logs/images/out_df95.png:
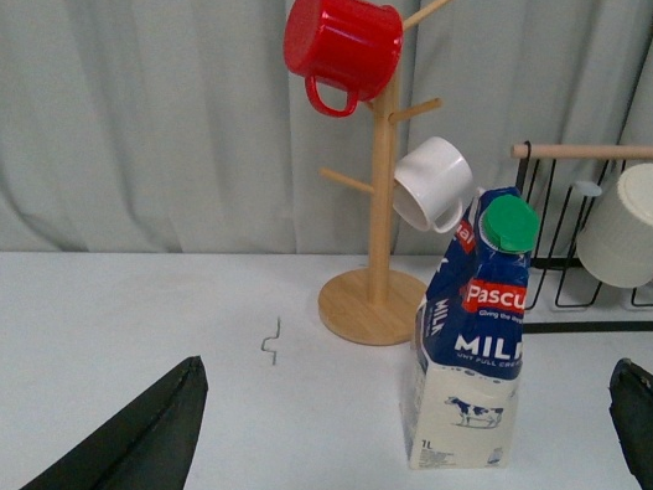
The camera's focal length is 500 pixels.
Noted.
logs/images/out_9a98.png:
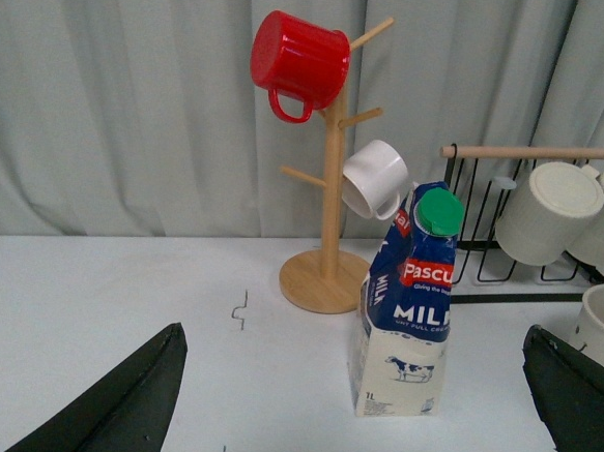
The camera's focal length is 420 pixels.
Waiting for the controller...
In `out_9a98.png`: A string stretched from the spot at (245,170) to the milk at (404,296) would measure 335 millimetres.
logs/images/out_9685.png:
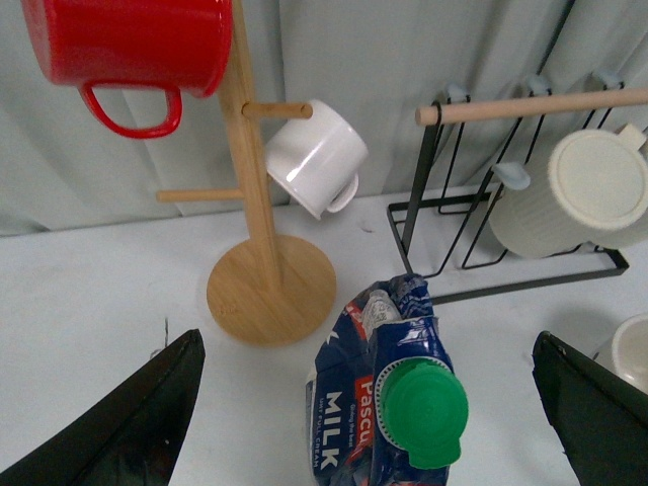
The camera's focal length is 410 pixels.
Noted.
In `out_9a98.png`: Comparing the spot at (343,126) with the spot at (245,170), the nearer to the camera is the spot at (343,126).
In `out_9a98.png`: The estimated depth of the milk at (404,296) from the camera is 287 millimetres.
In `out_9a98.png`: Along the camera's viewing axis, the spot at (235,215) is 607 millimetres out.
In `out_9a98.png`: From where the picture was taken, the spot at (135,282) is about 540 millimetres away.
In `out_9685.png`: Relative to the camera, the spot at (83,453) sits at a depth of 62 millimetres.
